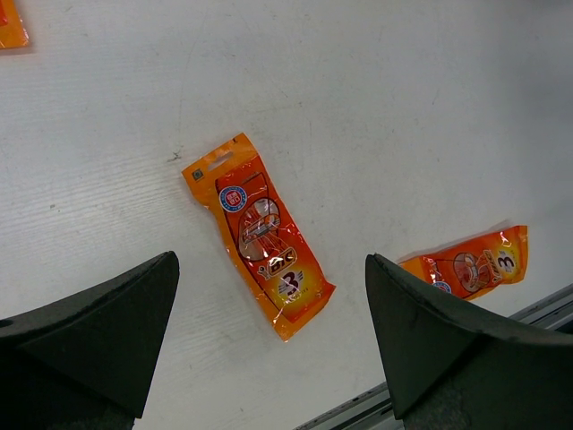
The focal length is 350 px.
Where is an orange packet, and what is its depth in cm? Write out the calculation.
Pixel: (229, 183)
Opposite edges: (212, 151), (311, 318)
Size in pixels = √((311 − 212)² + (318 − 151)²) = 194 px
Physical size ≈ 17.8 cm
Distance from the camera = focal length × physical size ÷ size in pixels = 350 × 17.8 ÷ 194 = 32.1 cm
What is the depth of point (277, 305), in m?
0.328
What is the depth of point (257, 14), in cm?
34.8
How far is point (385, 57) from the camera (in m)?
0.400
